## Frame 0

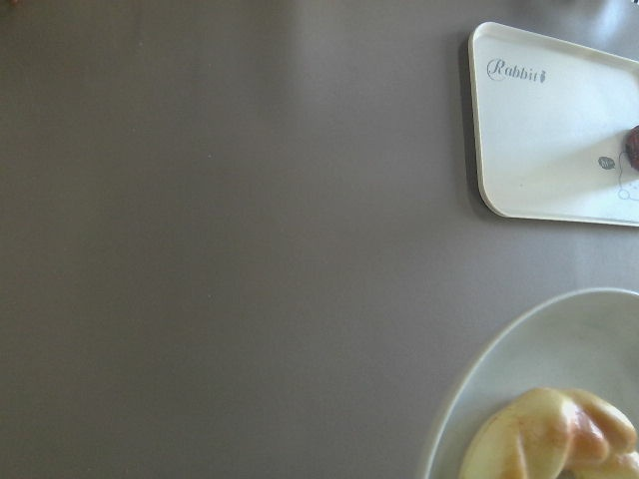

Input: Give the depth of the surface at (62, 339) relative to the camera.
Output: 328 millimetres
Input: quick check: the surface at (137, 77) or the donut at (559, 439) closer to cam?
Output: the donut at (559, 439)
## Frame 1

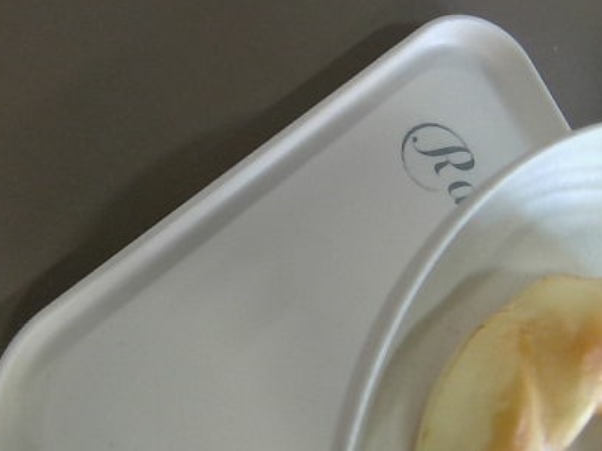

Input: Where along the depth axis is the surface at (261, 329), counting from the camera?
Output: 237 millimetres
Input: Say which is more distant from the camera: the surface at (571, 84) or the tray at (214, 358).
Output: the surface at (571, 84)
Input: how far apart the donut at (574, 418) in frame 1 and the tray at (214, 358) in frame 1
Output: 109 millimetres
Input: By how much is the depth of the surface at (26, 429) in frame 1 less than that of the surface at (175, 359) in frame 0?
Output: 150 millimetres
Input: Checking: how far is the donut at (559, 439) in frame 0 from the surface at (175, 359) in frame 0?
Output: 265 millimetres
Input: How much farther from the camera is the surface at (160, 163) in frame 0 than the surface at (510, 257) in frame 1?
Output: 174 millimetres
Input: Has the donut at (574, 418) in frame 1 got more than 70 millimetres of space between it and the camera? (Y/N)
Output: Y
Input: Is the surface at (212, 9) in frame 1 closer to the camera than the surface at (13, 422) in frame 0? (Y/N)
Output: Y
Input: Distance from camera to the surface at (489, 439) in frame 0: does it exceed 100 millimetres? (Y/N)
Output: Y
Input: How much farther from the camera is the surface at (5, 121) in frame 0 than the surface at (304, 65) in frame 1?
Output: 90 millimetres
